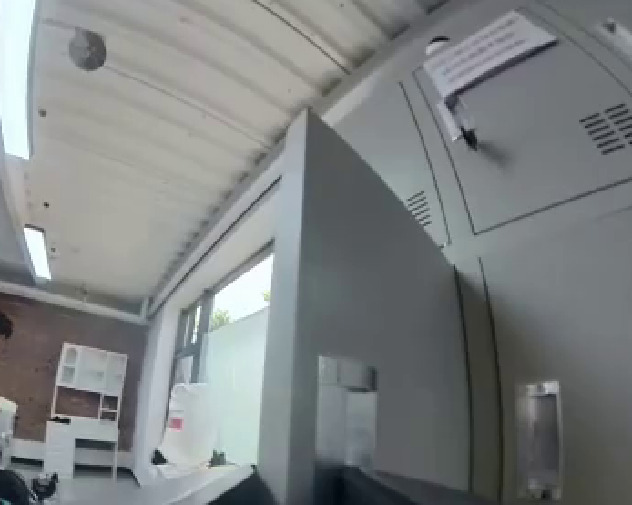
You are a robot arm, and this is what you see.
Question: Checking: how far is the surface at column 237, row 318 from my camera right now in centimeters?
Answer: Depth: 239 centimeters.

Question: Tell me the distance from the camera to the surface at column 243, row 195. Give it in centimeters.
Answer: I'd estimate 210 centimeters.

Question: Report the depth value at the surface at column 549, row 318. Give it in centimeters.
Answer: I'd estimate 22 centimeters.

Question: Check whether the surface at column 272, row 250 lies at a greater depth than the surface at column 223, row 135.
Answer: yep

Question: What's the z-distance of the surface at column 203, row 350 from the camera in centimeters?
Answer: About 272 centimeters from the camera.

